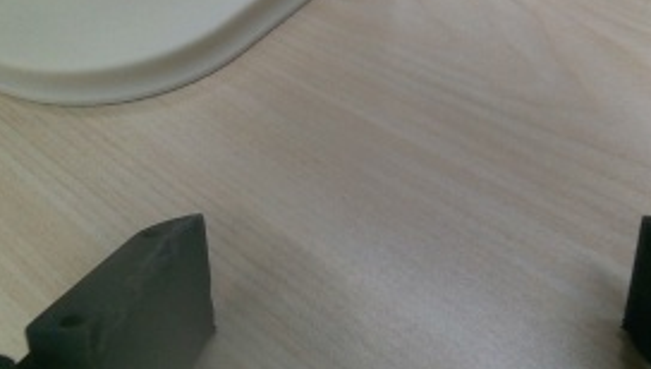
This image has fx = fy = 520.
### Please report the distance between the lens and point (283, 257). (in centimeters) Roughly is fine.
11 centimeters.

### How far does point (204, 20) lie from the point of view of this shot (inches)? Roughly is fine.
5 inches.

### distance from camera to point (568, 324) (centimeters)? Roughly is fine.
10 centimeters.

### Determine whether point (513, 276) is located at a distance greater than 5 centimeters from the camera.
Yes.

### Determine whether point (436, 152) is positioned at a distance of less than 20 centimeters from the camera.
Yes.

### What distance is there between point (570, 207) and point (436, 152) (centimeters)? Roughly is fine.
3 centimeters.

